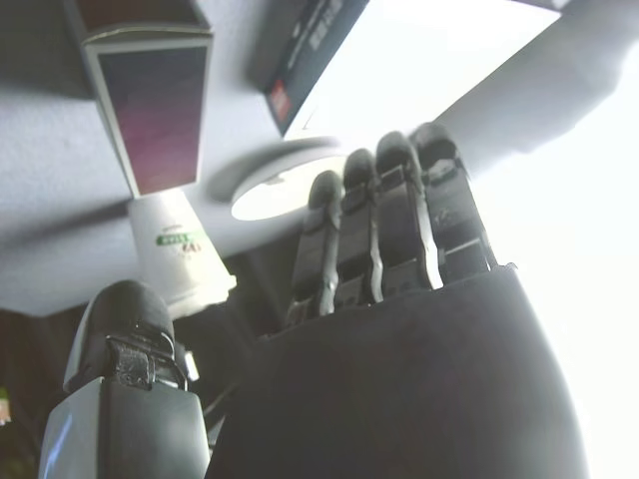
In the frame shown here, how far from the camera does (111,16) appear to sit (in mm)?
87

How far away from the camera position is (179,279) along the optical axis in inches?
11.49

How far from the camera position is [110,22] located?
0.285ft

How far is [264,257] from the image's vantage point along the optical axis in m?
1.007

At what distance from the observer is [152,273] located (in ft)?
0.972

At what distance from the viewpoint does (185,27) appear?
9.6cm

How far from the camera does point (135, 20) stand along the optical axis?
9.0 centimetres

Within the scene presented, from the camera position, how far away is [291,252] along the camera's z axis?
3.278ft
